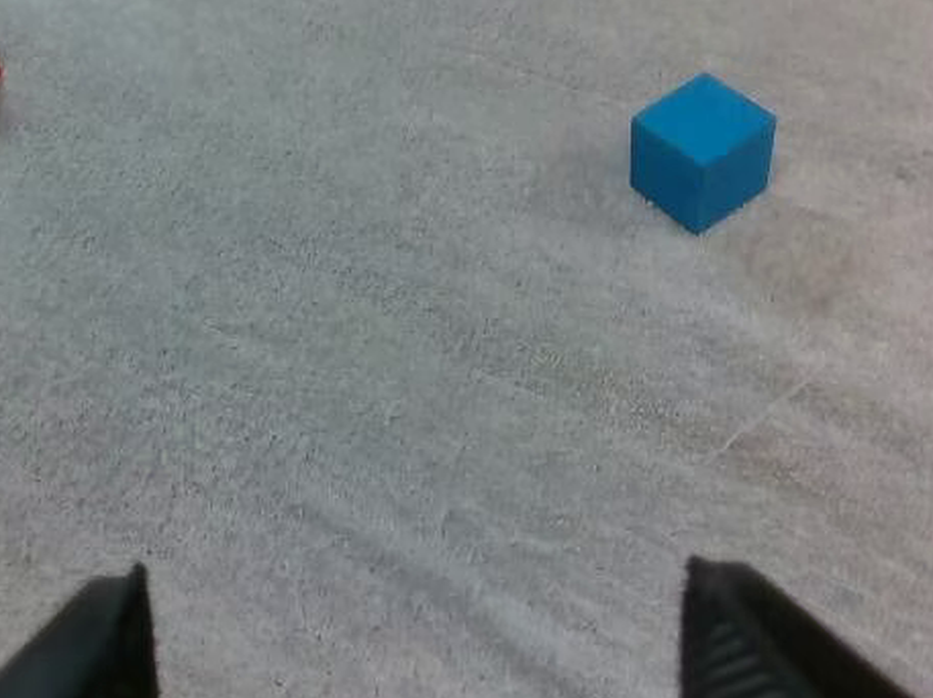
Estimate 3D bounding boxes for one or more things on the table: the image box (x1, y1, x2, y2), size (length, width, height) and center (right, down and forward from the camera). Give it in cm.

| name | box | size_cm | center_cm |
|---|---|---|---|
| blue cube | [631, 73, 776, 233] | [4.5, 4.3, 3.8] | [9.5, -7.7, 52.2] |

